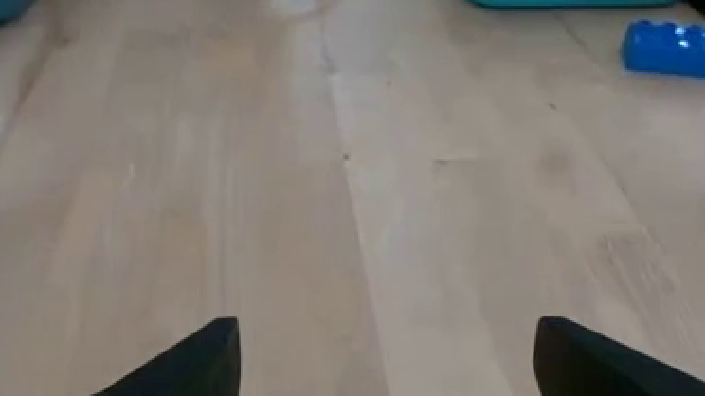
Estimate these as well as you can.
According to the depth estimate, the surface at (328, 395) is 216 millimeters from the camera.
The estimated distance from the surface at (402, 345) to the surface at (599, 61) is 280 millimeters.
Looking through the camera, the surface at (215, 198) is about 297 millimeters away.
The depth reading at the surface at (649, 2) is 486 millimeters.
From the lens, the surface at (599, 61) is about 422 millimeters away.
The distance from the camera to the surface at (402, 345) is 234 millimeters.
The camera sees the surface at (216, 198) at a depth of 297 millimeters.
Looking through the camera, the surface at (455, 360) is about 229 millimeters away.
